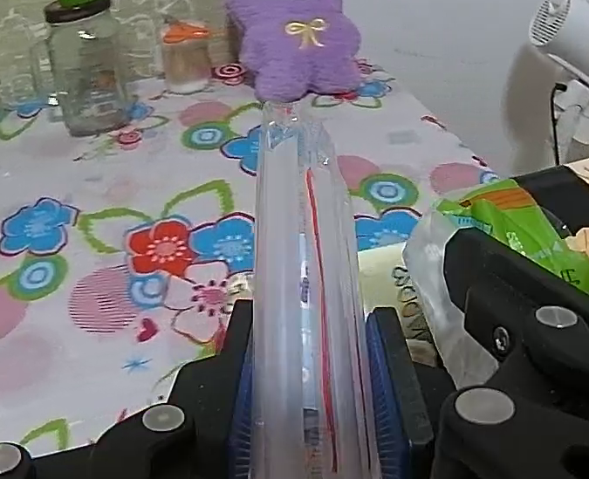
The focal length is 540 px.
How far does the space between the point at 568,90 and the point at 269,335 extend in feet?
2.361

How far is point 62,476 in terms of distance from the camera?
0.072m

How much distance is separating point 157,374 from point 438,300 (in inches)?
8.60

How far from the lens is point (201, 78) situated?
1.976 ft

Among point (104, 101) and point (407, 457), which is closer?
point (407, 457)

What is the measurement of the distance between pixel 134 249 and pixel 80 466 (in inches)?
12.74

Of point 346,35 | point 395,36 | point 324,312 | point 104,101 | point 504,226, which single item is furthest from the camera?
point 395,36

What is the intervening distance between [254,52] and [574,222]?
1.596ft

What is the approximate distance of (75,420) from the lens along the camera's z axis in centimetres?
27.4

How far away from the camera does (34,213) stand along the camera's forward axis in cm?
42.8

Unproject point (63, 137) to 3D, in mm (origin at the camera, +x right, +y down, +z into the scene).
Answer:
(-250, -105, 533)

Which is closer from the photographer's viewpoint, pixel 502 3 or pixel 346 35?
pixel 346 35

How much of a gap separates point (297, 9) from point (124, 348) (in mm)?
394

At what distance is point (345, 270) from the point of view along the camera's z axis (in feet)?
0.343

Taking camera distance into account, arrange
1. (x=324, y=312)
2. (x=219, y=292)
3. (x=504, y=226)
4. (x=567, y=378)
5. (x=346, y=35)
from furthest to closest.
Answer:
(x=346, y=35)
(x=219, y=292)
(x=504, y=226)
(x=324, y=312)
(x=567, y=378)

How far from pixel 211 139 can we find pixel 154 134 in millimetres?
66

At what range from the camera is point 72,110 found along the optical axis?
0.509m

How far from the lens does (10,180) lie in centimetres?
47.3

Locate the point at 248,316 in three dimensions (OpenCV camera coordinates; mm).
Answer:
(-9, 15, 102)

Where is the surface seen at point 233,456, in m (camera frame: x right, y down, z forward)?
(-0.009, 0.033, 0.076)

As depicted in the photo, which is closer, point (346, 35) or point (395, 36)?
point (346, 35)

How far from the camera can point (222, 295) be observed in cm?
34.8

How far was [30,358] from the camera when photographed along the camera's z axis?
308 mm
